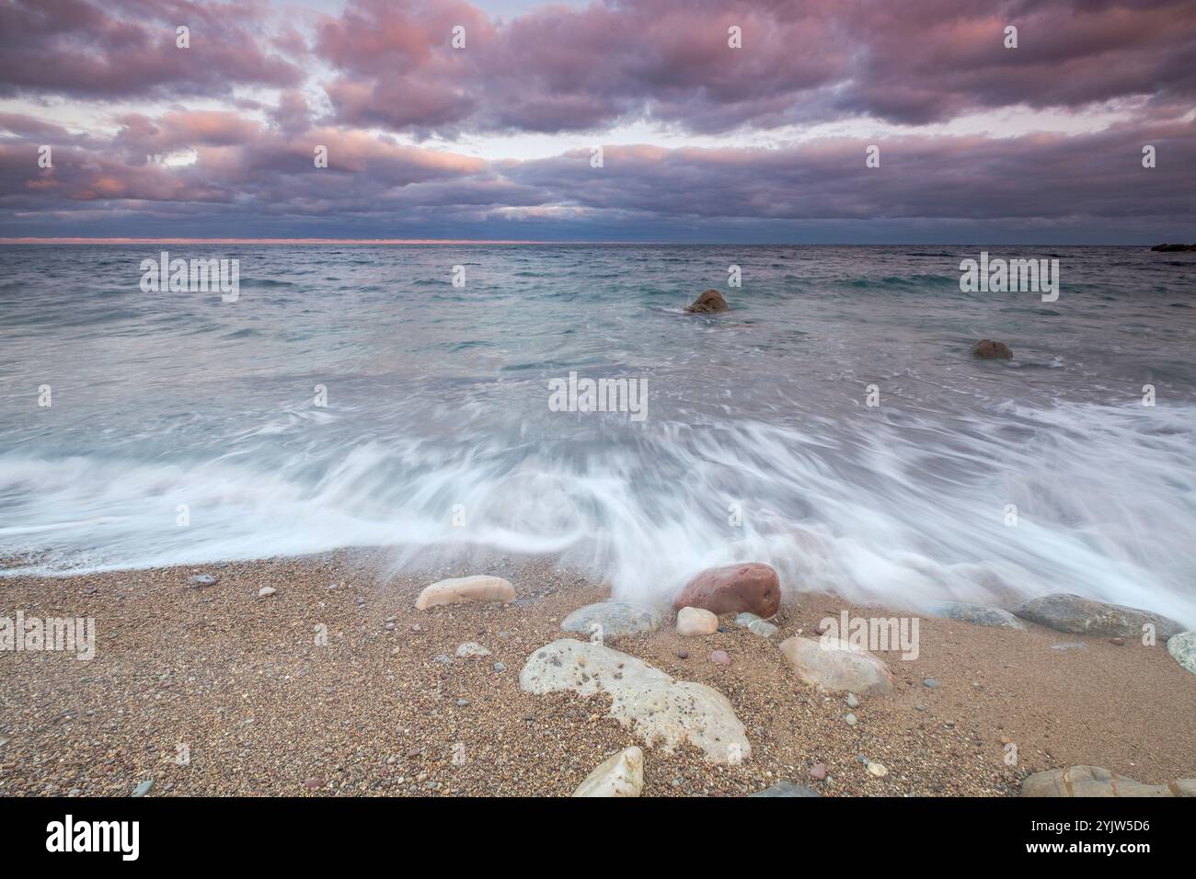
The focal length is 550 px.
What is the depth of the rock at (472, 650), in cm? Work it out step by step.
Edge pixels: (455, 650), (490, 650)
Actual size ≈ 19.4 cm
Apparent size = 490 − 455 = 35 px
Distance from the camera = focal length × actual size / apparent size = 550 × 19.4 / 35 = 304.9 cm
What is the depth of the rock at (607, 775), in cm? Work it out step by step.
Edge pixels: (573, 792), (641, 792)
Actual size ≈ 26.3 cm
Apparent size = 641 − 573 = 68 px
Distance from the camera = focal length × actual size / apparent size = 550 × 26.3 / 68 = 212.7 cm
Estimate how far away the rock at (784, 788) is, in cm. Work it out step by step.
Edge pixels: (749, 794), (820, 794)
Actual size ≈ 27.8 cm
Apparent size = 820 − 749 = 71 px
Distance from the camera = focal length × actual size / apparent size = 550 × 27.8 / 71 = 215.4 cm
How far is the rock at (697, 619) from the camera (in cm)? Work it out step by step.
Edge pixels: (675, 622), (718, 622)
Actual size ≈ 26.4 cm
Apparent size = 718 − 675 = 43 px
Distance from the camera = focal length × actual size / apparent size = 550 × 26.4 / 43 = 337.7 cm
